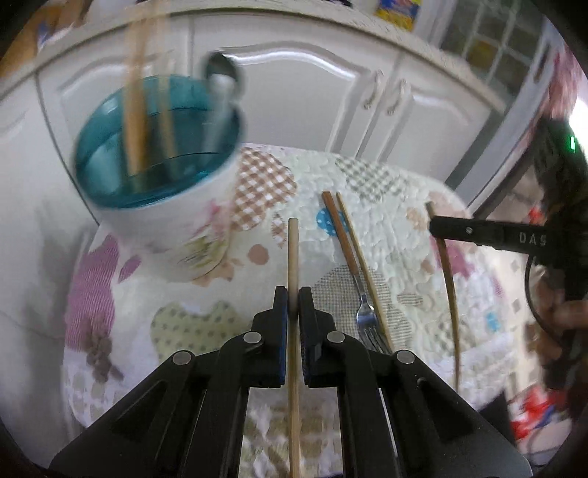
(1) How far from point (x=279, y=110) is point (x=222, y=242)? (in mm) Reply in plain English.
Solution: Measured in 3D, the distance from point (x=222, y=242) to point (x=279, y=110) is 410 mm.
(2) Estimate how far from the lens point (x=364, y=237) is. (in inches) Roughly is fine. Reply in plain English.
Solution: From where the picture was taken, point (x=364, y=237) is about 10 in away.
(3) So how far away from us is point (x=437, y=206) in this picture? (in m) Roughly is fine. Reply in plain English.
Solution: The camera sees point (x=437, y=206) at a depth of 0.32 m.
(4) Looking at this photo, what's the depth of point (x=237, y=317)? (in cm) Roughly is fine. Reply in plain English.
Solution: Point (x=237, y=317) has a depth from the camera of 18 cm.
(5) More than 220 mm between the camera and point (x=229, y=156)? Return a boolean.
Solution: false
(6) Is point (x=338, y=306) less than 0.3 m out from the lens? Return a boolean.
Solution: true
